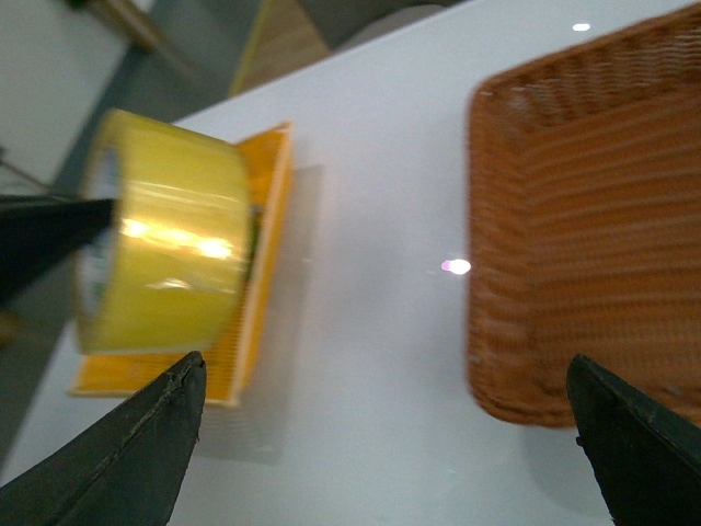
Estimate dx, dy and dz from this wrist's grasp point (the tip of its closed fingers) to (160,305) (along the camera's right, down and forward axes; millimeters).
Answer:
(-79, -9, 62)

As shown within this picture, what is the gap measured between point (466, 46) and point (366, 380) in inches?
18.10

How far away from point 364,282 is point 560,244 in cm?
20.8

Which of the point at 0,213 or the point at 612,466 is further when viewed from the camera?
the point at 0,213

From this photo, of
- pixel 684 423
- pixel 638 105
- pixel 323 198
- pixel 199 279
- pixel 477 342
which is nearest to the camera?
pixel 684 423

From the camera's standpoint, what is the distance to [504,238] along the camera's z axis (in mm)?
387

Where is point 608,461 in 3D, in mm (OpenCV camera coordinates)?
(51, 38, 86)

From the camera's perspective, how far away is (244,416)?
0.489 metres

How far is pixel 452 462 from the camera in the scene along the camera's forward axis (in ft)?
1.175

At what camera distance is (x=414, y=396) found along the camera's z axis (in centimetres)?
40.3

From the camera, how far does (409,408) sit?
0.400 m

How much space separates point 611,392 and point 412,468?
1.064ft

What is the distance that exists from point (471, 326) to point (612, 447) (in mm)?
255

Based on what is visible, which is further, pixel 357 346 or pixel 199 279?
pixel 357 346

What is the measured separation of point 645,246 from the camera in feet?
1.150

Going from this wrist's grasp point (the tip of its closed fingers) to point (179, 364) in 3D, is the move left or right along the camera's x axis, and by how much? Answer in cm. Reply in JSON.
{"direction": "left", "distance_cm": 4.4}

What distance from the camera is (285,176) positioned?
1.929 ft

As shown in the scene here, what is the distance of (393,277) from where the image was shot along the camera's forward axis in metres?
0.480

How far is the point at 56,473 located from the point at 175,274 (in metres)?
0.104

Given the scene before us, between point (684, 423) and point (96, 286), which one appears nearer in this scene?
point (684, 423)

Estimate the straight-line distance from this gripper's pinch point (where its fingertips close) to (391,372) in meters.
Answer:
0.338

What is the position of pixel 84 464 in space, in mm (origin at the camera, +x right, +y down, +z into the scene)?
(-40, 29, 64)

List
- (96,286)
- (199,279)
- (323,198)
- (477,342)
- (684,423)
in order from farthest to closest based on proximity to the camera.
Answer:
(323,198) → (477,342) → (96,286) → (199,279) → (684,423)

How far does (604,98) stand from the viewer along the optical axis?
0.417m

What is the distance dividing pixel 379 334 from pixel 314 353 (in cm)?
8.0

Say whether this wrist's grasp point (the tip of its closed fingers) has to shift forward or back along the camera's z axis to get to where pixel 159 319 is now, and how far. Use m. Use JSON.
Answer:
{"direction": "forward", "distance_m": 0.065}

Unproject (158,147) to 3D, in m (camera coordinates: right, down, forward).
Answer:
(-0.075, -0.047, 0.168)
